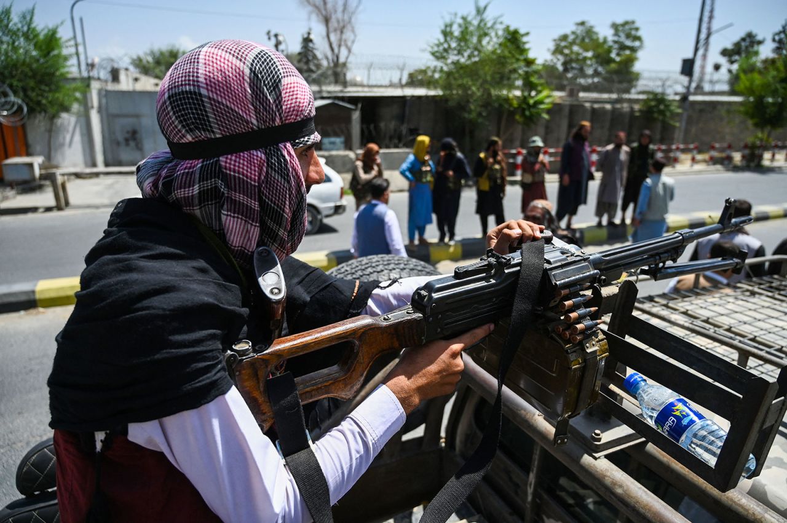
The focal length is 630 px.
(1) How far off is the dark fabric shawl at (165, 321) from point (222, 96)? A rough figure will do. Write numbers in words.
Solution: Thirty-three centimetres.
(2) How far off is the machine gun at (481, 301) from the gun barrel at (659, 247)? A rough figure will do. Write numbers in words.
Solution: Forty-five centimetres.
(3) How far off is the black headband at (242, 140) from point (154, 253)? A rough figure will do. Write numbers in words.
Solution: Twenty-one centimetres.
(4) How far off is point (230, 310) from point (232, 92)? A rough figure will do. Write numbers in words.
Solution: Thirty-one centimetres.
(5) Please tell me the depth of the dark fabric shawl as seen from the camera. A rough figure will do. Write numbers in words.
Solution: Eighty centimetres.
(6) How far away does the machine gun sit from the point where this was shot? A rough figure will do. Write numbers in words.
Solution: One hundred ten centimetres.
